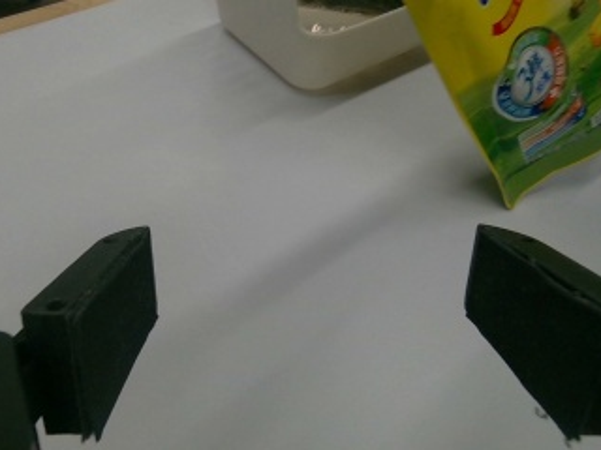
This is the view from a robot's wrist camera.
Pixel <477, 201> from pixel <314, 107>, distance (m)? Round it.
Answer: The distance is about 0.13 m.
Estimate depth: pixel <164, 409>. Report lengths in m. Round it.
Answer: Looks like 0.17 m.
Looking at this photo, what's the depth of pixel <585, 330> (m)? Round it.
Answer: The depth is 0.07 m.
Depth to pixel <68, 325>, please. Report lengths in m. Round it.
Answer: Its depth is about 0.06 m.
